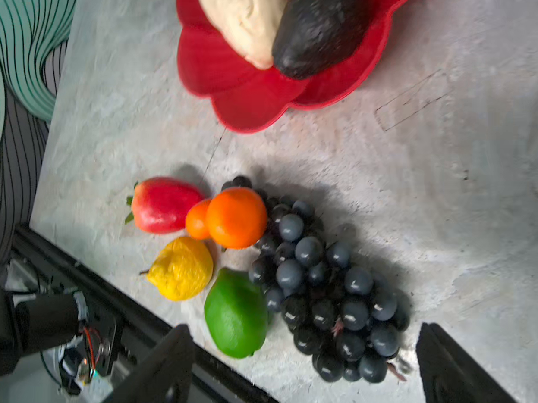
Which way would a fan aimed from the yellow lemon at the black avocado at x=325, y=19 push the air, right or left as seen by the camera?
right

Explaining to a person looking back at the camera: is the black avocado on their left or right relative to the yellow lemon?
left

